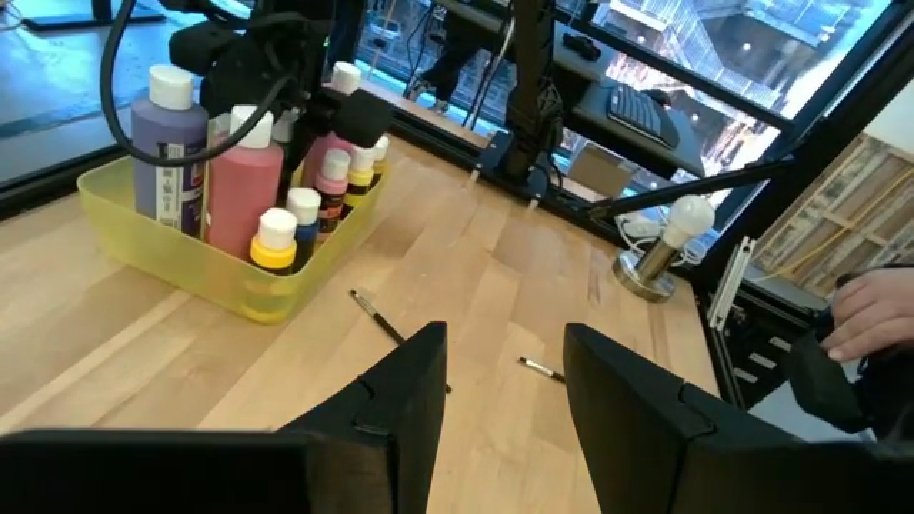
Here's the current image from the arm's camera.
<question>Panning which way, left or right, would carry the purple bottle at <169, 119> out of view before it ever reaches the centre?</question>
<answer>right</answer>
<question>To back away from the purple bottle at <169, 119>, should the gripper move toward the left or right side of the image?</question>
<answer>right</answer>
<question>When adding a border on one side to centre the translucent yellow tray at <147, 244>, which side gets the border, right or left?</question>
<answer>left</answer>
